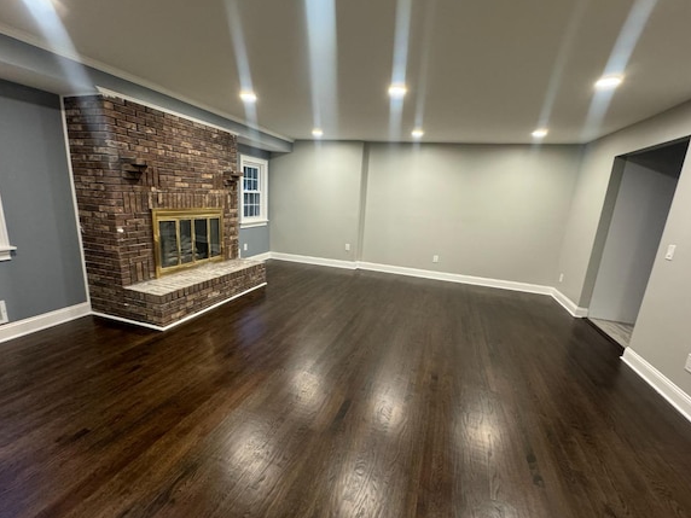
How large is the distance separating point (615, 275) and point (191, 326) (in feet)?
17.6

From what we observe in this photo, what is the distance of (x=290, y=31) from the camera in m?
2.08

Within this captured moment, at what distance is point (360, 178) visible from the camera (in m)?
6.03

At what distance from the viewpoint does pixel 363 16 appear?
6.04 ft

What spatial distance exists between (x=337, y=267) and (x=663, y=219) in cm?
489

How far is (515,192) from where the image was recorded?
5385 mm

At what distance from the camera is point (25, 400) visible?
2.07 m

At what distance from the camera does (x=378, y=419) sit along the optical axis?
211cm

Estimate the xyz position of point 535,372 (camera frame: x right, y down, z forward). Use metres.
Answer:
(1.77, 1.06, 2.85)

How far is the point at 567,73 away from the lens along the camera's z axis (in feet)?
7.88

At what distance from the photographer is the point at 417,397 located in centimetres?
238

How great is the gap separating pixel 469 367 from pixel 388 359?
2.47 ft

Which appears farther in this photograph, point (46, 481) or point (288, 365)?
point (288, 365)

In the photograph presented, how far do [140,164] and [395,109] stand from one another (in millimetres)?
2812

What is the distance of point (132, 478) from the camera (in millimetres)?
1558

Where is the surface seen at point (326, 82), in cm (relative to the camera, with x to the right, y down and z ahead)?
(-17, -164, 295)

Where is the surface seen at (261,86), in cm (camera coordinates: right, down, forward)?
(-84, -173, 317)

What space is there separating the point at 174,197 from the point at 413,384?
3.46 m

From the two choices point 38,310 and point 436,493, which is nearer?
point 436,493

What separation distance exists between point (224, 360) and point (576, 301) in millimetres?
4724

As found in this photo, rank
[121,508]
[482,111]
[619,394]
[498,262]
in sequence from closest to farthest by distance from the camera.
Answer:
[121,508], [619,394], [482,111], [498,262]

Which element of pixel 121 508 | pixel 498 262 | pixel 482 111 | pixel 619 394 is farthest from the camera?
pixel 498 262

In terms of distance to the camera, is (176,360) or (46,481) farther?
(176,360)
